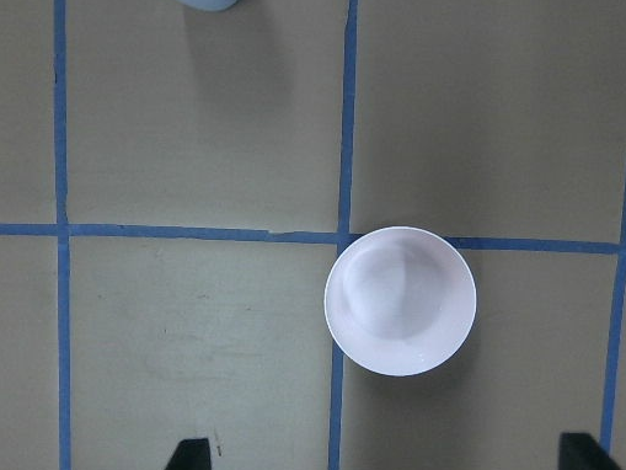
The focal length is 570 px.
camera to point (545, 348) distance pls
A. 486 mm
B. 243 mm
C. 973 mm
A
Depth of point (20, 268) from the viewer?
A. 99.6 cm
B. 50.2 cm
B
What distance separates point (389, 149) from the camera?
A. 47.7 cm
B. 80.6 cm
A
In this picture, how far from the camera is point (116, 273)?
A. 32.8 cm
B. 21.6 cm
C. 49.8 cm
C
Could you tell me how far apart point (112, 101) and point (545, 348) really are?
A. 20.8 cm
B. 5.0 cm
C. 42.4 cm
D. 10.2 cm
C
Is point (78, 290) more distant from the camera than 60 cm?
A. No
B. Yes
A
